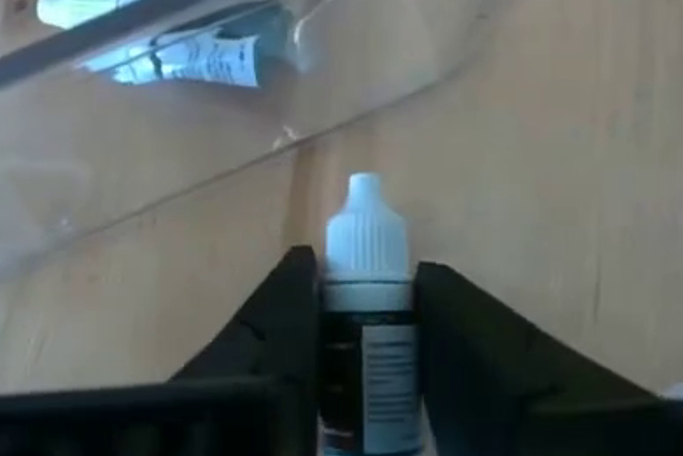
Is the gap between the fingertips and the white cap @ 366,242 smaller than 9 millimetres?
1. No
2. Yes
1
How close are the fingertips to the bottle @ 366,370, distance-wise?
0.025 metres
